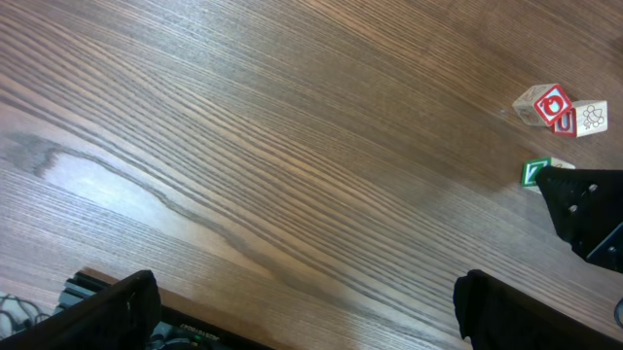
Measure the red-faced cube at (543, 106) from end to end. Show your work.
Real size ≈ 4.0 cm
Edges: (530, 88), (554, 122)
Size in the image = √((554 − 530)² + (122 − 88)²) = 42 px
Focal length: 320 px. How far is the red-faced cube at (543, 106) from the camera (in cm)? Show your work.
Distance = focal length × real size / size in the image = 320 × 4.0 / 42 = 30.5 cm
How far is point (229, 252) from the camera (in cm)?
34.8
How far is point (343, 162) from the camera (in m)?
0.331
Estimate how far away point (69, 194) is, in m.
0.327
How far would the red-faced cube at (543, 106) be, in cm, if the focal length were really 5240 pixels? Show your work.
Distance = focal length × real size / size in the image = 5240 × 4.0 / 42 = 499.0 cm
